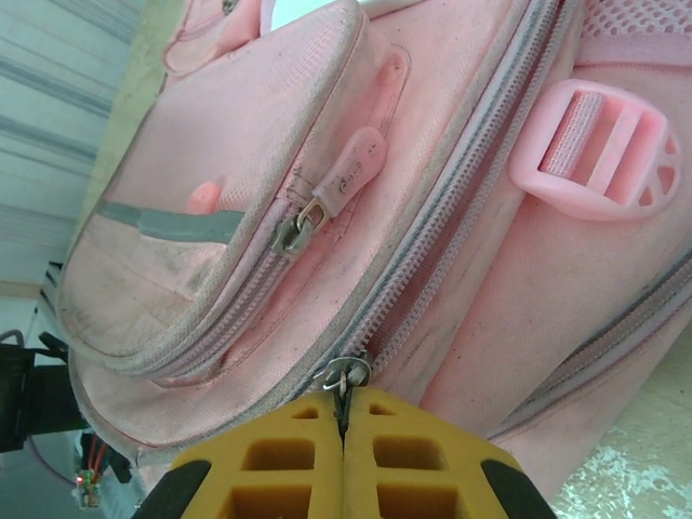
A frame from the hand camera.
Question: I'm curious how wide the pink buckle is. Reply in plain English.
Answer: The pink buckle: about 1.6 inches.

Question: The bag at [316, 202] to the pink buckle at [597, 151], how far? Reply in plain English.
Answer: roughly 2.8 inches

Question: how far away is the bag from the camera in this shot
Reply in plain English.
Answer: It's about 4.3 inches away.

